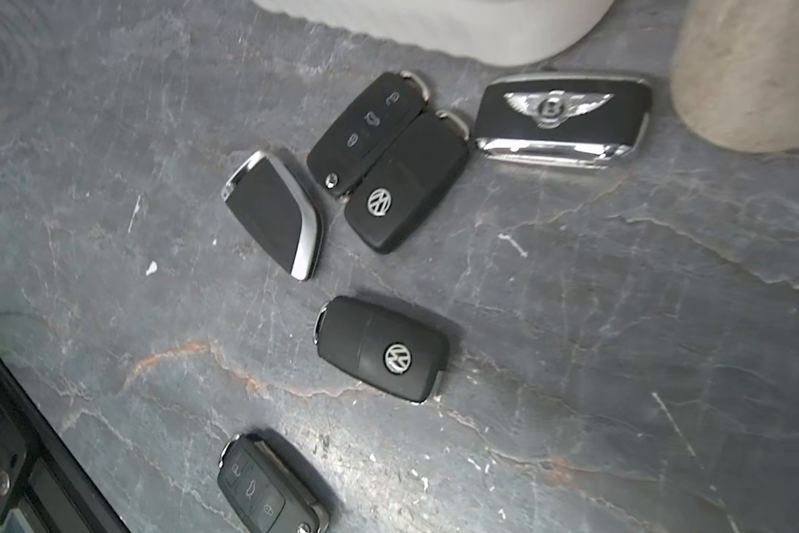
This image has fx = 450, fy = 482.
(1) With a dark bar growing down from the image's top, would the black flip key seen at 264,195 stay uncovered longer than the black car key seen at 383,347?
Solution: no
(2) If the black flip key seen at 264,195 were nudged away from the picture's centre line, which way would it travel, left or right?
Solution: left
